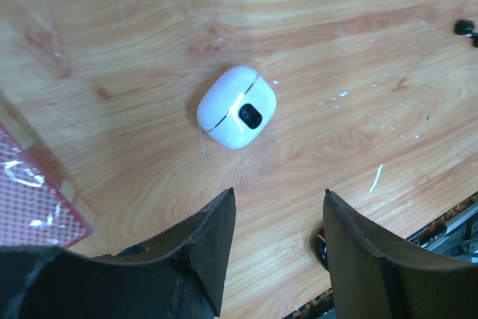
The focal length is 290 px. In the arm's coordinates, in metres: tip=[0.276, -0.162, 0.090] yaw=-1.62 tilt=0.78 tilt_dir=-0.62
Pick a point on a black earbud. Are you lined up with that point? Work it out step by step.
Black earbud: pixel (465, 24)
Going straight down, the gripper lands at: (228, 159)
Offset right in the picture ~ 0.263 m
Offset up in the picture ~ 0.124 m
Picture right, in the arm's axes = (cos(yaw), sin(yaw)) = (cos(-1.62), sin(-1.62)) = (-0.049, -0.999)
Picture up, in the arm's axes = (-sin(yaw), cos(yaw)) = (0.999, -0.049)
Move = offset right * picture right + offset up * picture up = 0.263 * (-0.049, -0.999) + 0.124 * (0.999, -0.049) = (0.111, -0.269) m
Goal = tip + move = (0.276, -0.162) + (0.111, -0.269) = (0.387, -0.431) m
Length of the move = sqrt(0.111**2 + (-0.269)**2) = 0.291 m
Lined up (within 0.02 m)? 0.291 >= 0.02, so no
